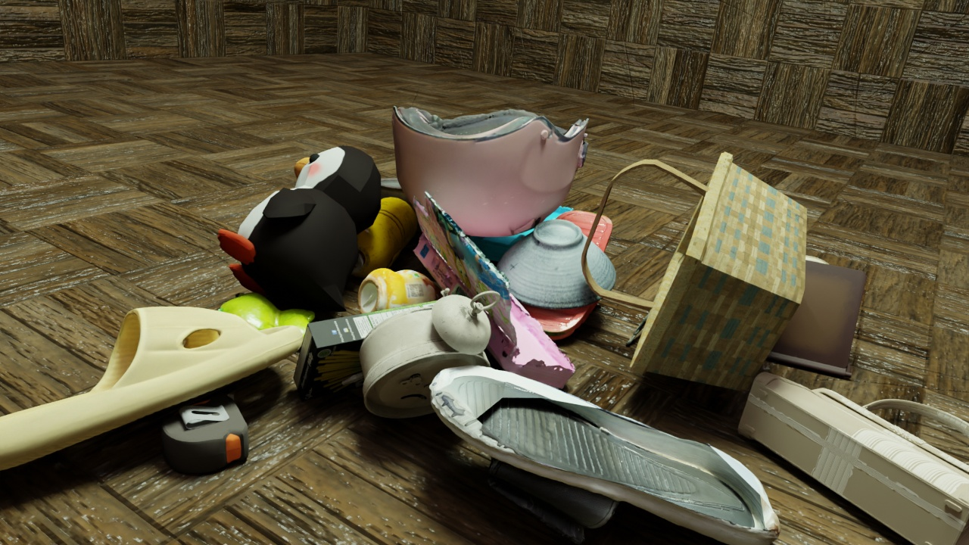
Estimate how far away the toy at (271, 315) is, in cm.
69.1
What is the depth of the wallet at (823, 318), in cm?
74.9
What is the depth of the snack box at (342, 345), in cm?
61.5
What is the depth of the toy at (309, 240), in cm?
75.3
